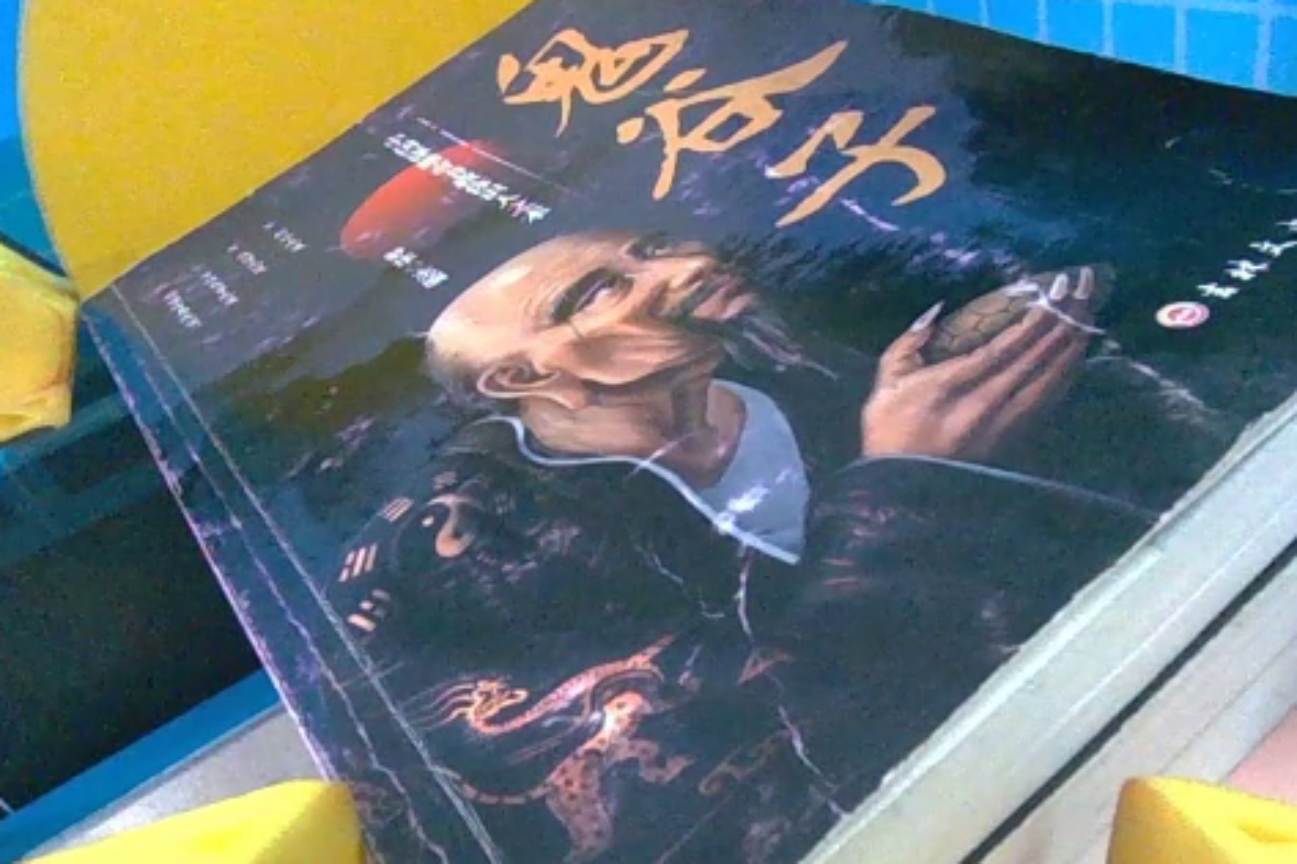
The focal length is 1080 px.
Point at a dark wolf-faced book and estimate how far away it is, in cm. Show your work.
Position in the image: (706, 440)
Endpoints: (315, 751), (1285, 100)
Size in pixels = √((1285 - 315)² + (751 - 100)²) = 1168 px
True size ≈ 14.7 cm
Distance = focal length × true size / size in pixels = 1080 × 14.7 / 1168 = 13.6 cm
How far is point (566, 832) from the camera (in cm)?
9.8
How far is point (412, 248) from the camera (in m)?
0.19
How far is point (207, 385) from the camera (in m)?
0.18
